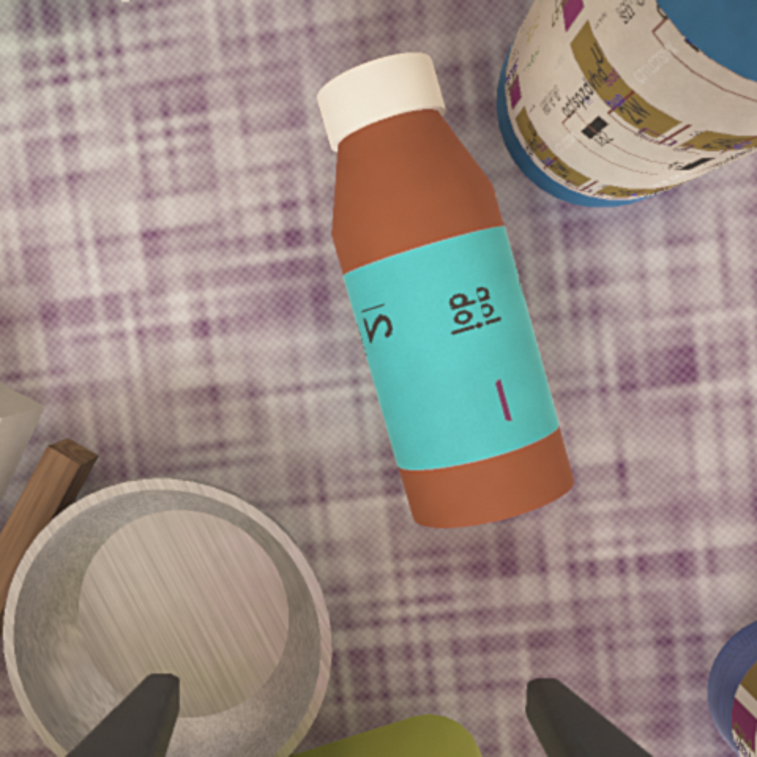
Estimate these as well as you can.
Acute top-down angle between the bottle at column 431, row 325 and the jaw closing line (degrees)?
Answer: 73°
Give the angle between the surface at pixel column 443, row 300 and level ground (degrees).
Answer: 1°
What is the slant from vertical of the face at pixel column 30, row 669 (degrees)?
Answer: 13°
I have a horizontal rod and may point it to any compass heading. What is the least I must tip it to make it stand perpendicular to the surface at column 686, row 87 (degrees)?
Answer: 0°
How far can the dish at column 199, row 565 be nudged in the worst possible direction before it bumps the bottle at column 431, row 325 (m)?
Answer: 0.03 meters
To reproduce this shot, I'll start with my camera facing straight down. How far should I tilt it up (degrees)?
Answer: 4°
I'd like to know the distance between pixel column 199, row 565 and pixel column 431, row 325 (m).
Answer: 0.10 meters
